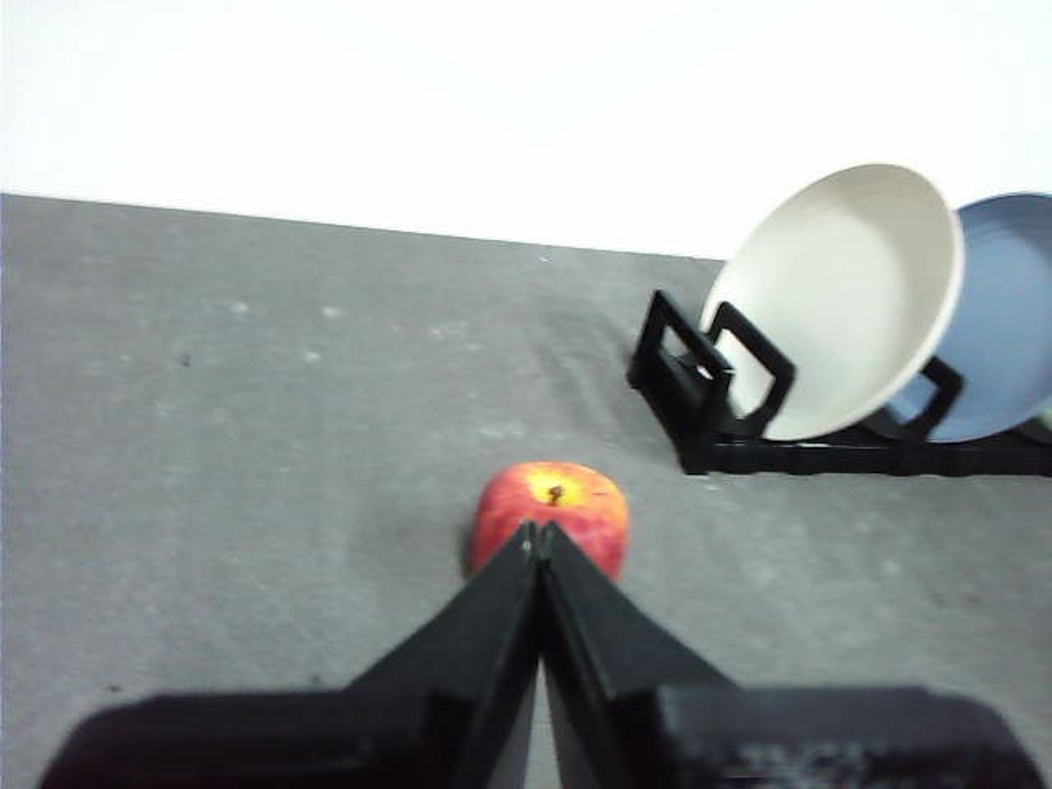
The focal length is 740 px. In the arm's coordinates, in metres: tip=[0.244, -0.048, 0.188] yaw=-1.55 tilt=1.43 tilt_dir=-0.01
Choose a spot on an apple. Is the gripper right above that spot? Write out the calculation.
Apple: pixel (553, 508)
Where the gripper would land: below the picture
Offset right in the picture ~ 0.029 m
Offset up in the picture ~ 0.158 m
Picture right, in the arm's axes = (cos(yaw), sin(yaw)) = (cos(-1.55), sin(-1.55)) = (0.021, -1.000)
Picture up, in the arm's axes = (-sin(yaw), cos(yaw)) = (1.000, 0.021)
Move = offset right * picture right + offset up * picture up = 0.029 * (0.021, -1.000) + 0.158 * (1.000, 0.021) = (0.159, -0.026) m
Target = tip + move = (0.244, -0.048) + (0.159, -0.026) = (0.403, -0.074) m
Length of the move = sqrt(0.159**2 + (-0.026)**2) = 0.161 m
Lined up (within 0.02 m)? 0.161 >= 0.02, so no
